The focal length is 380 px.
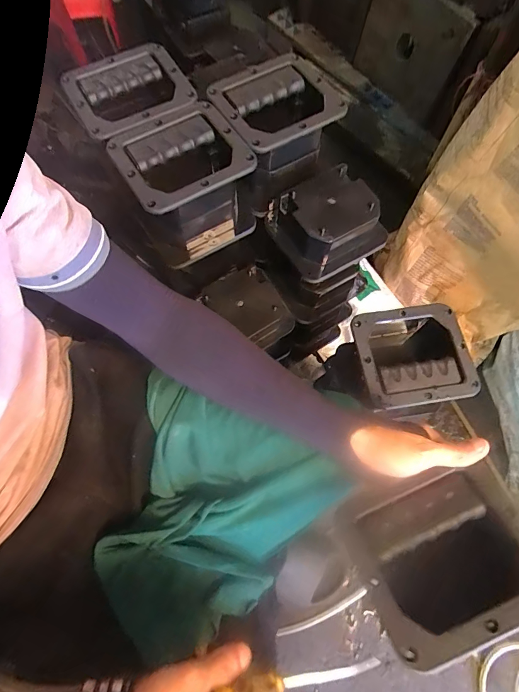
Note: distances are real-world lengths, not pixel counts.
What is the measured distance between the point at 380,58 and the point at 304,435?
126.8 cm

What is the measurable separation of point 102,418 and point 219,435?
0.150 m

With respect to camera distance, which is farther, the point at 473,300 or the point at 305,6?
the point at 305,6

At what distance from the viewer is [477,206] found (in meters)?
0.680

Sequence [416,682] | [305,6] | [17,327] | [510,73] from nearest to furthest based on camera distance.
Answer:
[17,327] → [510,73] → [416,682] → [305,6]

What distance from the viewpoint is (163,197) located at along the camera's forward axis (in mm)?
438

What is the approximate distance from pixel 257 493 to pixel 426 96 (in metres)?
1.187

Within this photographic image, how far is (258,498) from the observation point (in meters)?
0.431

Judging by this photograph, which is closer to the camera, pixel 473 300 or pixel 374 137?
pixel 473 300

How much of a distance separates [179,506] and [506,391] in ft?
2.479

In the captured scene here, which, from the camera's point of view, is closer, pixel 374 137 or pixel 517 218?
pixel 517 218

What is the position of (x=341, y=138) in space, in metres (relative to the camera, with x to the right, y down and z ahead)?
(0.244, -0.622, 1.140)

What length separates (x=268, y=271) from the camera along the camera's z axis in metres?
0.660

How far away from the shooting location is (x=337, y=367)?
0.612 metres

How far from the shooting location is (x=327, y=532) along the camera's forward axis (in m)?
0.747

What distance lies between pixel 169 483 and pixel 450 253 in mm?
700

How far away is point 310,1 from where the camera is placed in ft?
4.204

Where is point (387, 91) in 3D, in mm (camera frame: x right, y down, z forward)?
(389, -774, 1159)

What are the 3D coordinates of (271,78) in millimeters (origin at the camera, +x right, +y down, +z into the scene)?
(16, -356, 507)

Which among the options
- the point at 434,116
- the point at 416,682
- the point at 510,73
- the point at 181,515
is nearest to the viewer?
the point at 181,515

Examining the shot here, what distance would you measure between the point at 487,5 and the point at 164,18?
84.9cm

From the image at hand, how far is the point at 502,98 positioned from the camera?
1.961 feet

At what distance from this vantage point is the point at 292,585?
2.314 feet
